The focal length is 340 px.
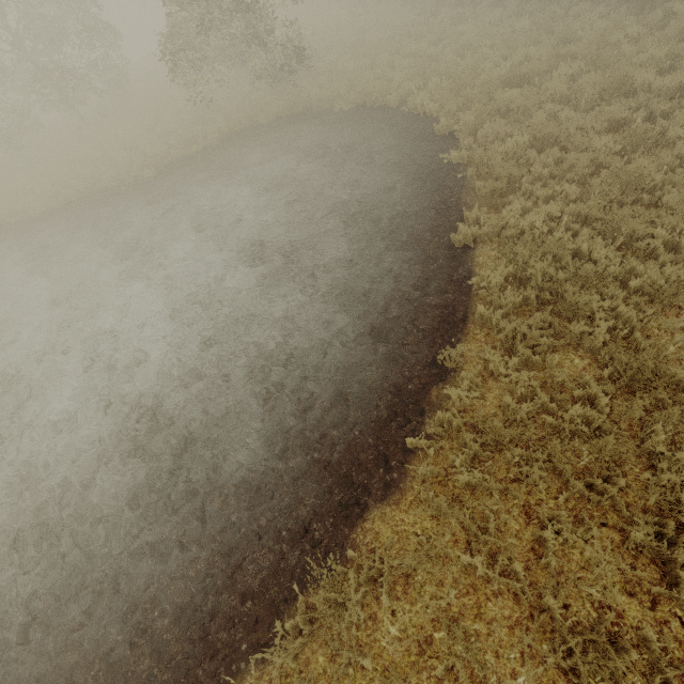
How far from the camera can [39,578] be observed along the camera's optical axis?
5324mm

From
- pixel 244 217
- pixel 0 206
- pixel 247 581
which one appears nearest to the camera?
pixel 247 581

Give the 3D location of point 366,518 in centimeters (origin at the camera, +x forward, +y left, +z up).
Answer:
(452, -32, -234)

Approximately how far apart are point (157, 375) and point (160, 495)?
2674 millimetres

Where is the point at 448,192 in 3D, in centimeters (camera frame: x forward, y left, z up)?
(820, -255, 358)

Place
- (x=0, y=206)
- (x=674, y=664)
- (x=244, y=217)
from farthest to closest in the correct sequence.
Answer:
(x=0, y=206), (x=244, y=217), (x=674, y=664)

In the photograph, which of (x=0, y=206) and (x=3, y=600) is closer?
(x=3, y=600)

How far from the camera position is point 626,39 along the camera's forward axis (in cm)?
945

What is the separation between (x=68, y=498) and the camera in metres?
6.07

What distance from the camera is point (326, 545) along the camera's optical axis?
14.7ft

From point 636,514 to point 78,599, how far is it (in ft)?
24.1

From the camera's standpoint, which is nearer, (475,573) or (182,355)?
(475,573)

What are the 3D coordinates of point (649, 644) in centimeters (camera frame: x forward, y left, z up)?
(317, -285, -281)

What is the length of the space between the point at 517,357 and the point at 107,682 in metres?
6.93

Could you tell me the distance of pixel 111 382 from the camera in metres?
7.61

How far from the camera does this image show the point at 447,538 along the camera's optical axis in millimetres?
3971

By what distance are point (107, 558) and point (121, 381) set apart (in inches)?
142

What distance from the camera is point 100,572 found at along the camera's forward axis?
16.8ft

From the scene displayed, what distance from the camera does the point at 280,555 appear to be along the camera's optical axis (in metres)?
4.55

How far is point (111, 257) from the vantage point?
1109 cm

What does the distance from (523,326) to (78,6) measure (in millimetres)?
26380

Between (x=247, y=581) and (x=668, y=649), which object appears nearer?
(x=668, y=649)

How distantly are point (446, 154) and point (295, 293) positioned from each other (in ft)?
18.9
